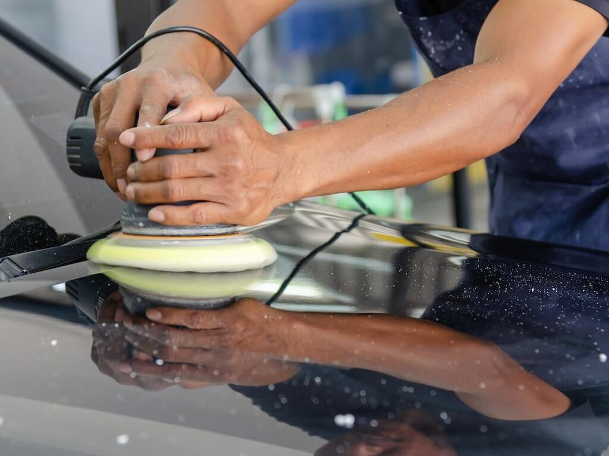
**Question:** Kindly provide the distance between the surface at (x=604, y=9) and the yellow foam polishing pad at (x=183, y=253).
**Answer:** About 0.497m

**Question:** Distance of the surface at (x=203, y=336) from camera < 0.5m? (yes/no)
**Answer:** No

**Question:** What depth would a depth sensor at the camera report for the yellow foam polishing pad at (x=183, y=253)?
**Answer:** About 1.041m

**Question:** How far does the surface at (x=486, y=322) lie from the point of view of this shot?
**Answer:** About 0.940m

